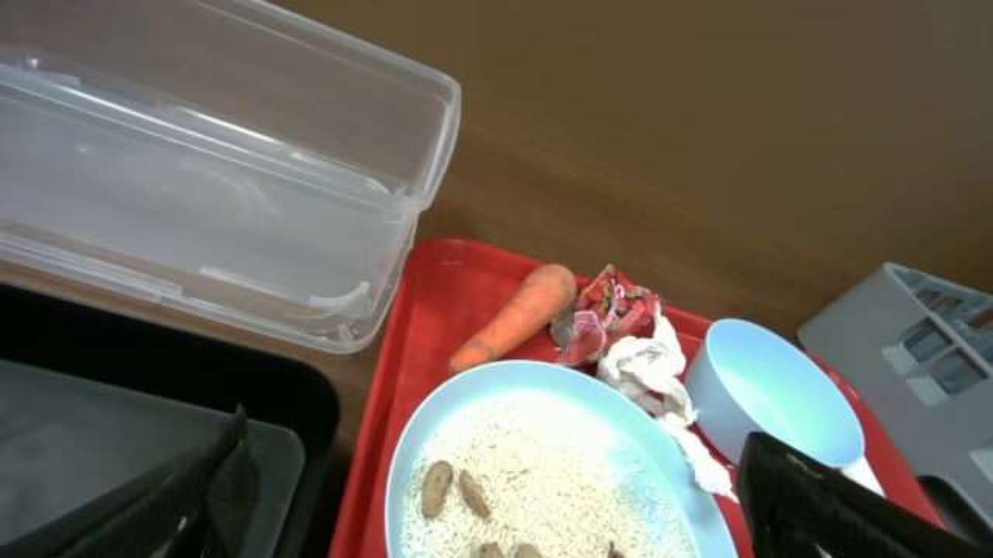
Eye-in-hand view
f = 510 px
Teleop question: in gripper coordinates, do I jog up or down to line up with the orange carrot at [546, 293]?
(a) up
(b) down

b

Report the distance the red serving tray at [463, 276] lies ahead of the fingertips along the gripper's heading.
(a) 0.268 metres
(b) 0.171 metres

a

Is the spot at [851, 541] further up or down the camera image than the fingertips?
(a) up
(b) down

b

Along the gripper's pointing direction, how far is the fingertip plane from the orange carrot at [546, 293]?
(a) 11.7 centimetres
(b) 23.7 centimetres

b

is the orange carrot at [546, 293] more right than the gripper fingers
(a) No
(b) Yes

b

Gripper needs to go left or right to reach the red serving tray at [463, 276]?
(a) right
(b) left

b

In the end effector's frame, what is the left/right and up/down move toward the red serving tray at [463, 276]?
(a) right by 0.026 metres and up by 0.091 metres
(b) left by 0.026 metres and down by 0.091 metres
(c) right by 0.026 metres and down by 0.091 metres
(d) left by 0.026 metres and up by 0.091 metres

b

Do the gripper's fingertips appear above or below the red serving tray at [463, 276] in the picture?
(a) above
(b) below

b

